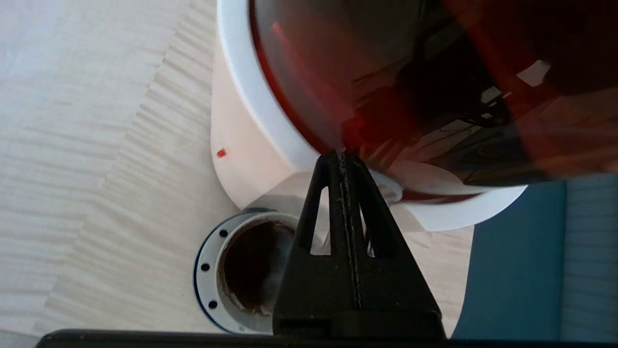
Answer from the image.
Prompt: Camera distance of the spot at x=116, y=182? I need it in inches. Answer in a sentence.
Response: The camera is separated from the spot at x=116, y=182 by 12.6 in.

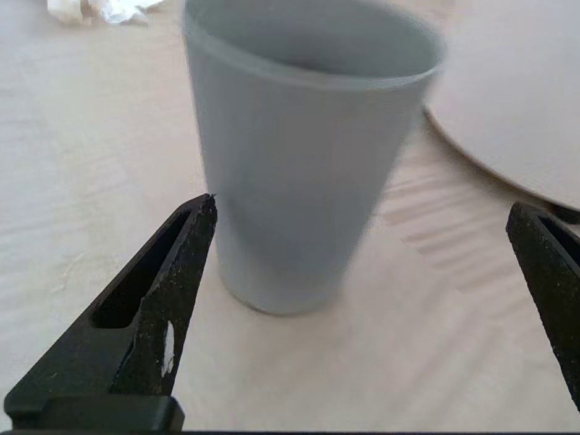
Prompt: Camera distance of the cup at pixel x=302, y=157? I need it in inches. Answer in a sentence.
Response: The camera is separated from the cup at pixel x=302, y=157 by 4.5 in.

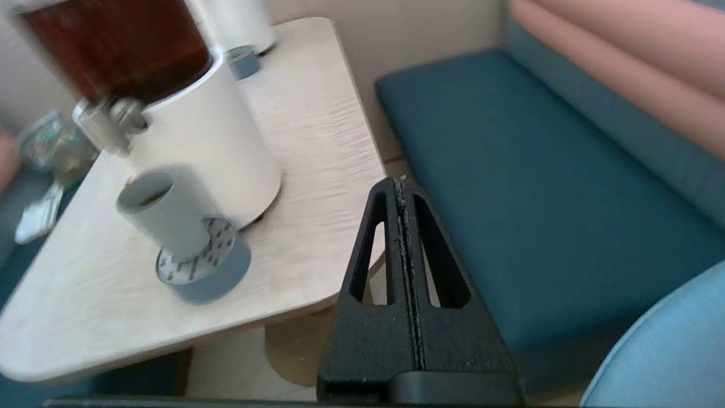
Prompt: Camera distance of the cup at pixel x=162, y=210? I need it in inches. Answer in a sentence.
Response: The camera is separated from the cup at pixel x=162, y=210 by 18.0 in.

